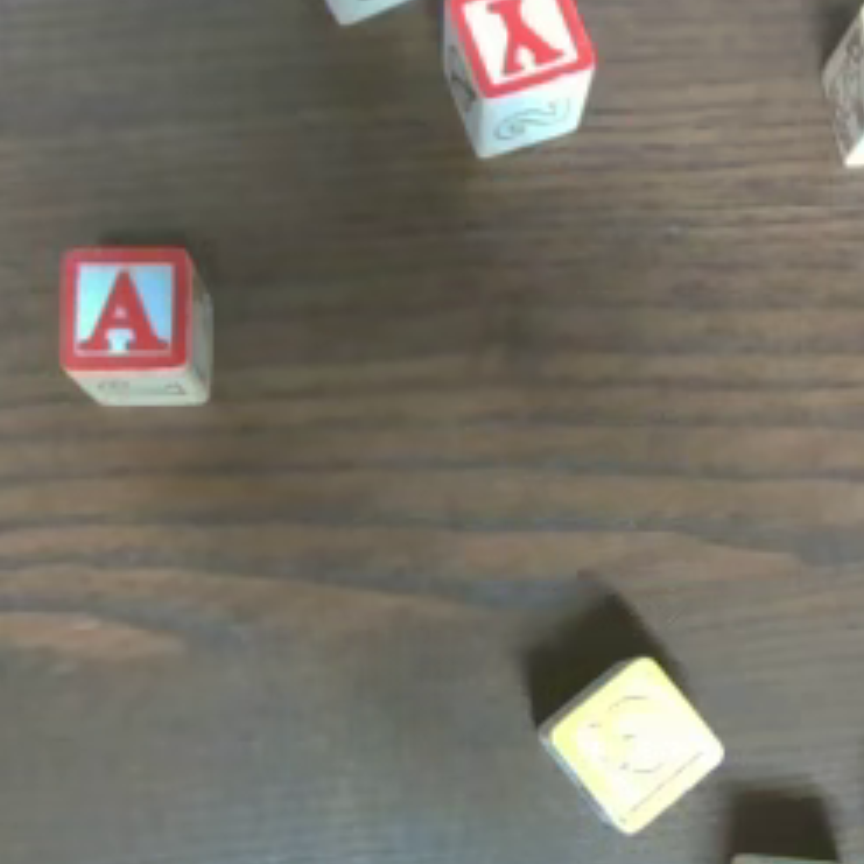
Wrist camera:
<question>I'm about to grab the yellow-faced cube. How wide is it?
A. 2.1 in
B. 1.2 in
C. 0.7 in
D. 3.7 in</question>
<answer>B</answer>
